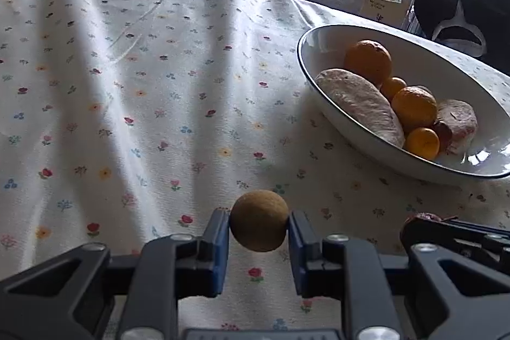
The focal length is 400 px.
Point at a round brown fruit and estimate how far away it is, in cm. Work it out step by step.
Pixel: (368, 59)
Edge pixels: (348, 48), (391, 72)
Size in pixels = sqrt((391 - 348)^2 + (72 - 48)^2) = 49 px
Physical size ≈ 4.3 cm
Depth = focal length * physical size / size in pixels = 400 * 4.3 / 49 = 35.1 cm
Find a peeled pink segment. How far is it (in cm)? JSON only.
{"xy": [353, 94], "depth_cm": 29.9}
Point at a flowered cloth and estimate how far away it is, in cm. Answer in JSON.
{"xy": [79, 101], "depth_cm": 23.8}
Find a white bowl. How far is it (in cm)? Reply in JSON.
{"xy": [495, 152], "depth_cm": 29.3}
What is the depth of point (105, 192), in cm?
19.1
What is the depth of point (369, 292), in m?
0.074
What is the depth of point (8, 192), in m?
0.176
